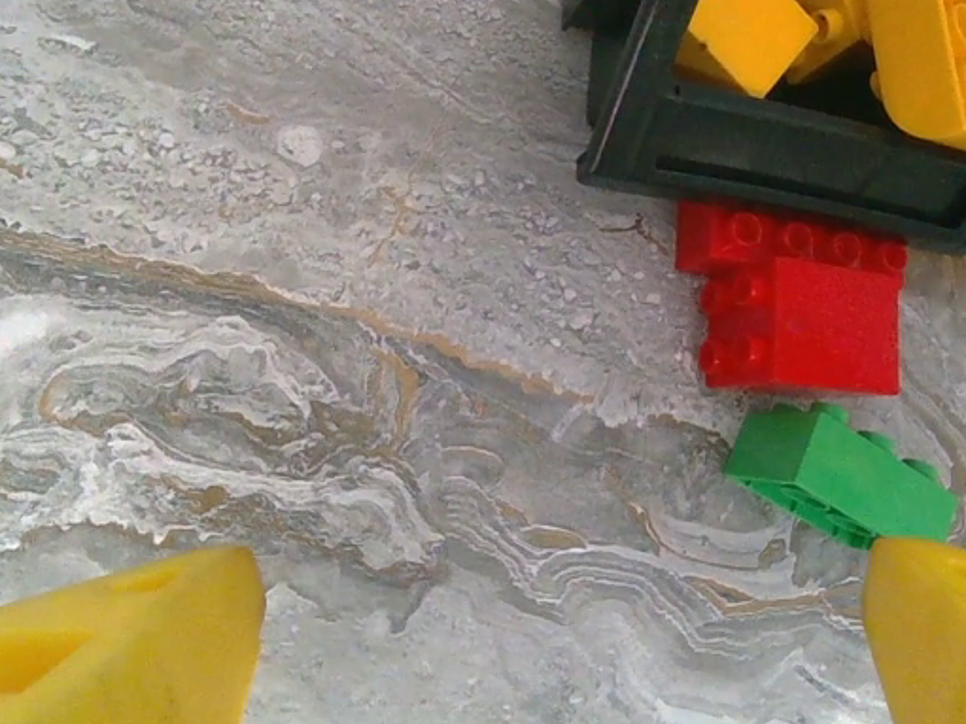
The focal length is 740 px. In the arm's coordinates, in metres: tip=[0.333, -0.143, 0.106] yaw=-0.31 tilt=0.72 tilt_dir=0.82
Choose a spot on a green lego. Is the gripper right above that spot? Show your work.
Green lego: at (838, 475)
Going straight down, the gripper lands at: (424, 522)
Offset right in the image ≈ 0.094 m
Offset up in the image ≈ 0.010 m
Image right, in the arm's axes = (cos(yaw), sin(yaw)) = (cos(-0.31), sin(-0.31)) = (0.952, -0.305)
Image up, in the arm's axes = (-sin(yaw), cos(yaw)) = (0.305, 0.952)
Move = offset right · image right + offset up · image up = 0.094 · (0.952, -0.305) + 0.010 · (0.305, 0.952) = (0.093, -0.019) m
New position = tip + move = (0.333, -0.143) + (0.093, -0.019) = (0.426, -0.162) m
Length of the move = √(0.093² + (-0.019)²) = 0.095 m
Lined up (within 0.02 m)? 0.095 ≥ 0.02, so no
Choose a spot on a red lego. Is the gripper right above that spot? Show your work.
Red lego: at (794, 301)
Going straight down, the gripper lands at: (424, 522)
Offset right in the image ≈ 0.084 m
Offset up in the image ≈ 0.052 m
Image right, in the arm's axes = (cos(yaw), sin(yaw)) = (cos(-0.31), sin(-0.31)) = (0.952, -0.305)
Image up, in the arm's axes = (-sin(yaw), cos(yaw)) = (0.305, 0.952)
Move = offset right · image right + offset up · image up = 0.084 · (0.952, -0.305) + 0.052 · (0.305, 0.952) = (0.096, 0.024) m
New position = tip + move = (0.333, -0.143) + (0.096, 0.024) = (0.429, -0.119) m
Length of the move = √(0.096² + 0.024²) = 0.099 m
Lined up (within 0.02 m)? 0.099 ≥ 0.02, so no
